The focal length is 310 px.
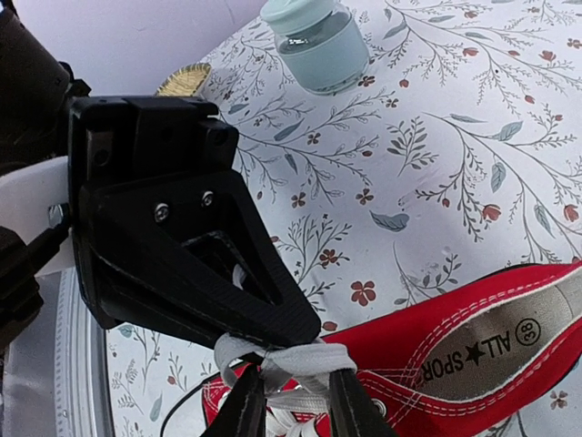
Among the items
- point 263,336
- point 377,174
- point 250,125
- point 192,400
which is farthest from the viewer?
point 250,125

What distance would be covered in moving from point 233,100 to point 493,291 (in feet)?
1.22

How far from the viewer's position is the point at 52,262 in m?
0.10

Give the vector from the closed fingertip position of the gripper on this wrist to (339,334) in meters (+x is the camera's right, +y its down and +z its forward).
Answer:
(0.021, 0.003, 0.044)

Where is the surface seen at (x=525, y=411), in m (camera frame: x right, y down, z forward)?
(0.116, 0.097, 0.102)

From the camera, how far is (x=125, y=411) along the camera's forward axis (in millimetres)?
229

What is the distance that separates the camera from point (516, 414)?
0.342ft

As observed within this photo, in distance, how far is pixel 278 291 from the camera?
0.10 metres

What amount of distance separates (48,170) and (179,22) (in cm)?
61.7

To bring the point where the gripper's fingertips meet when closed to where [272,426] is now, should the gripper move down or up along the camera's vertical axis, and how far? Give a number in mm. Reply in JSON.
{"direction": "down", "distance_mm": 47}

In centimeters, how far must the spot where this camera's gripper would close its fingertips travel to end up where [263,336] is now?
2.2

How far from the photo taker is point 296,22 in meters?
0.22

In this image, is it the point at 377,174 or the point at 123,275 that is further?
the point at 377,174

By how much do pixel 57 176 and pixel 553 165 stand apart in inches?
10.29

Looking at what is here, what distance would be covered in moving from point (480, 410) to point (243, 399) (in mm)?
80

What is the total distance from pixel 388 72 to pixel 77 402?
0.51 meters

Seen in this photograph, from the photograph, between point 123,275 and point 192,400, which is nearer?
point 123,275

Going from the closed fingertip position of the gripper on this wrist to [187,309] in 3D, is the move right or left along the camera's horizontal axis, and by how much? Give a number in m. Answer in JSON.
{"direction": "left", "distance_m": 0.033}

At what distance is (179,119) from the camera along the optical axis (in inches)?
4.22

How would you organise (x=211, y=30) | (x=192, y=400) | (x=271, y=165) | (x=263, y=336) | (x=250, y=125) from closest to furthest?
(x=263, y=336) < (x=192, y=400) < (x=271, y=165) < (x=250, y=125) < (x=211, y=30)

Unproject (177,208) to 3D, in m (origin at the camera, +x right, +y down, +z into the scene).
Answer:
(-0.041, -0.003, 0.105)

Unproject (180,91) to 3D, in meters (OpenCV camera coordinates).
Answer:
(-0.189, -0.211, 0.473)

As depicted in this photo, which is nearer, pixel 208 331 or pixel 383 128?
pixel 208 331

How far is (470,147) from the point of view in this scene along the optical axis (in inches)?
7.34

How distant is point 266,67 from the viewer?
0.38 m

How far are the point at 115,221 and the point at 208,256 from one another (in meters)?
0.05

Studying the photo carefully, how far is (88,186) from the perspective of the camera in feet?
0.29
